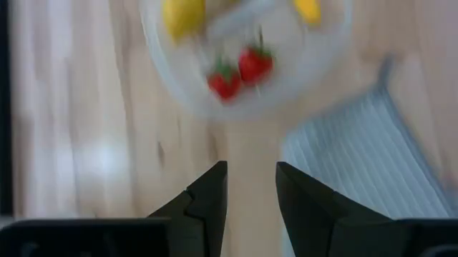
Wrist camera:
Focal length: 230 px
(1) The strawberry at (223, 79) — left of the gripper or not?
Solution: Yes.
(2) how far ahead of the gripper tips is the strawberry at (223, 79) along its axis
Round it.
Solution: Approx. 15 centimeters.
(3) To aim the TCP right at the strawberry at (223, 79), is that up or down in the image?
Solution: Up.
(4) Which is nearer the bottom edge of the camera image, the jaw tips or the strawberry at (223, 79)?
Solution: The jaw tips.
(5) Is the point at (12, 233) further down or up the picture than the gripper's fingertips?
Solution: Down.
